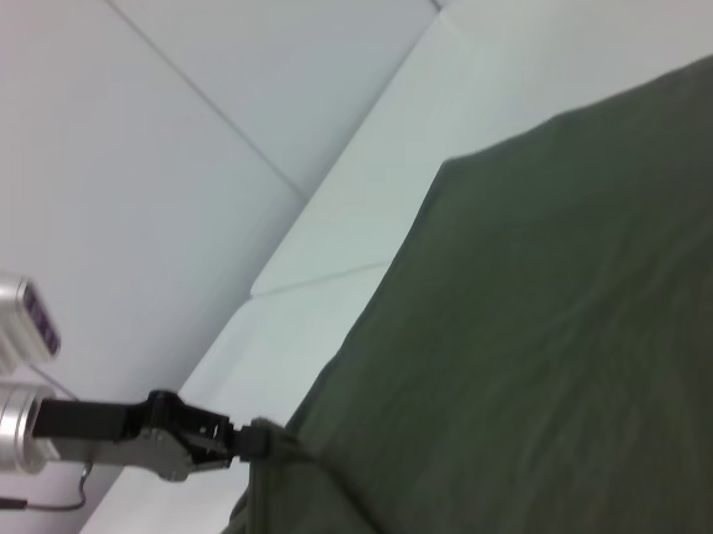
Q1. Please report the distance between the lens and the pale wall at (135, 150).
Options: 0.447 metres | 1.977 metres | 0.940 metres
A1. 0.940 metres

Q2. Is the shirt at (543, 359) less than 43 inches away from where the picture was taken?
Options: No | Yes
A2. Yes

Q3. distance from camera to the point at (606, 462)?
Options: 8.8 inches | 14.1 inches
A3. 14.1 inches

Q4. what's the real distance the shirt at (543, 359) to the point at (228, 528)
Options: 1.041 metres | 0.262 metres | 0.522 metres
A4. 0.262 metres

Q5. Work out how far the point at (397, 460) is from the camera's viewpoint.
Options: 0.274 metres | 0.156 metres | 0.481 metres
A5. 0.481 metres

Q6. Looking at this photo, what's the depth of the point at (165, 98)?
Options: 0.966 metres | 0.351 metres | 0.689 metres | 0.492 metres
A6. 0.966 metres

